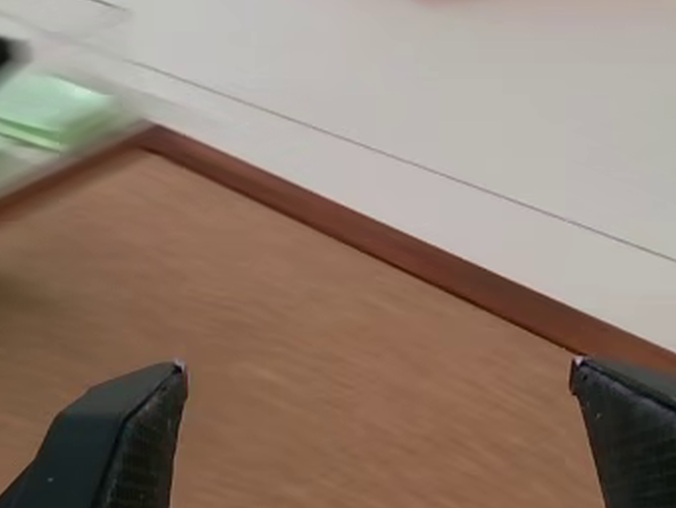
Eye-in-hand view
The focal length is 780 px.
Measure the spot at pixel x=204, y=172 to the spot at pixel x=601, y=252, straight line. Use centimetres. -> 16.1 cm.
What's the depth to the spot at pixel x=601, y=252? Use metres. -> 0.302 m.
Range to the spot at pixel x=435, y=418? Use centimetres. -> 21.8 cm.
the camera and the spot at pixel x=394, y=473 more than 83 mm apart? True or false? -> True.
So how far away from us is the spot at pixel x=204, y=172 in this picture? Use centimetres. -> 32.5 cm.
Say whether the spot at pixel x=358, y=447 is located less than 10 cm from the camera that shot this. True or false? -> False.
